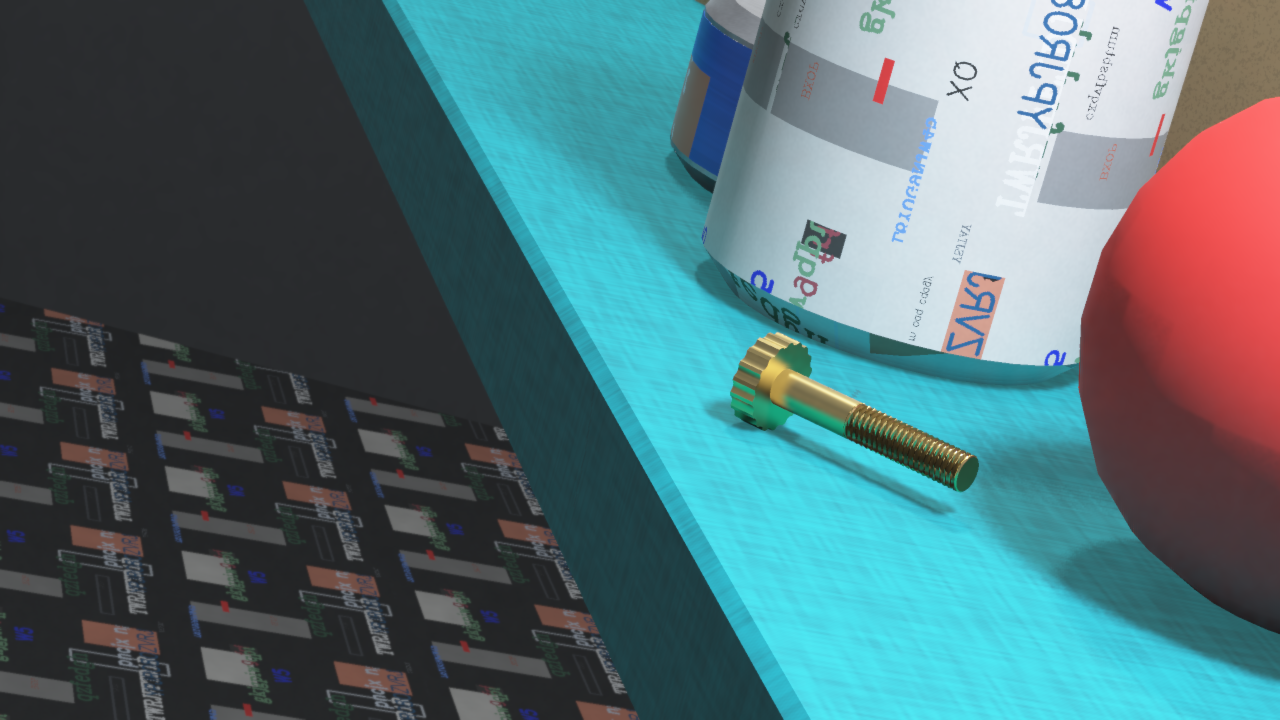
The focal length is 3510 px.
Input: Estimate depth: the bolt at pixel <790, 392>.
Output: 52.2 cm
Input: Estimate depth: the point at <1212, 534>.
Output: 47.4 cm
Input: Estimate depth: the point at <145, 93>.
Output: 346.1 cm
